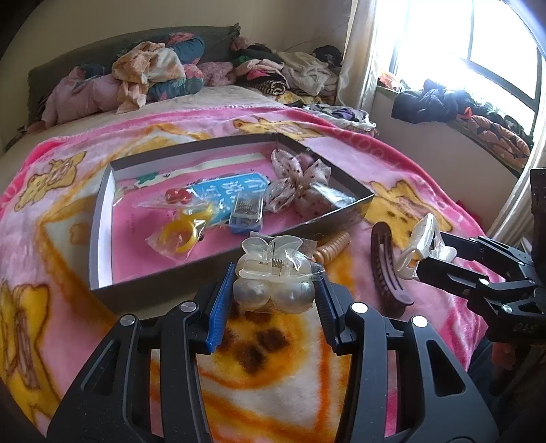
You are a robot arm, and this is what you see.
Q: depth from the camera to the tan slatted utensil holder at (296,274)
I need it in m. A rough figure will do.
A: I can't see the tan slatted utensil holder here.
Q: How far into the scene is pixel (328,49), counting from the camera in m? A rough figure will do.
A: 1.55 m from the camera.
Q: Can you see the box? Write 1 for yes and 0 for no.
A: 1
